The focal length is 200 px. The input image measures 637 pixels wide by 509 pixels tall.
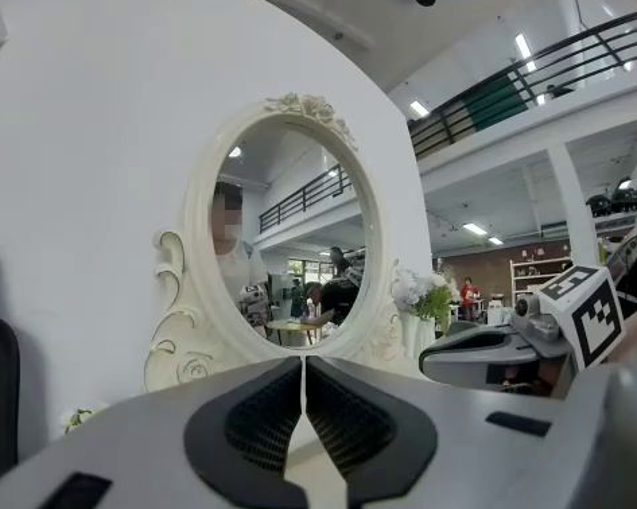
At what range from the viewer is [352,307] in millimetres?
543

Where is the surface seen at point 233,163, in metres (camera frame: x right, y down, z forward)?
(-0.173, -0.189, 0.377)

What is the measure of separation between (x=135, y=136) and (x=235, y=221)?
257mm

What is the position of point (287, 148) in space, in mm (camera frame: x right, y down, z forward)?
(-77, -275, 486)

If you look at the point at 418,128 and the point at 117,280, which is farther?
the point at 418,128

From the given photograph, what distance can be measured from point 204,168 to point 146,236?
0.511ft

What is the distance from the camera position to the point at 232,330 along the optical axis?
30.8 centimetres

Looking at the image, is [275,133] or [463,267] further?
[463,267]

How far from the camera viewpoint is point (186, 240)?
0.936ft

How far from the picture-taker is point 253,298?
0.38 metres

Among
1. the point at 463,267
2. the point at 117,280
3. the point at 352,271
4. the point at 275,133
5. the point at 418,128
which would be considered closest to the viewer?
the point at 117,280

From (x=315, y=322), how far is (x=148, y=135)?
0.53 meters

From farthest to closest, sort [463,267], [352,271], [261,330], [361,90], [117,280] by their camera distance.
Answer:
[463,267] > [361,90] > [352,271] > [261,330] > [117,280]

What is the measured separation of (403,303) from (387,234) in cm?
22.6

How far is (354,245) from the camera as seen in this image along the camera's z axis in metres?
0.59

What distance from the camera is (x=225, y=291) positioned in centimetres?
31.4

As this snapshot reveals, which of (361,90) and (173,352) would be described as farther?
(361,90)

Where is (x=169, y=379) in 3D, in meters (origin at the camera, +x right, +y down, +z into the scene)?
(-0.226, 0.195, 0.236)

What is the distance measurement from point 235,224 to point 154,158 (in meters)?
0.20

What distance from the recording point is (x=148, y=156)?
0.908ft

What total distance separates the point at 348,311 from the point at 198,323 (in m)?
0.37

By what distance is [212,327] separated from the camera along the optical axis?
29.7cm

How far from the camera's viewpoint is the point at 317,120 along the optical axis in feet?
1.65
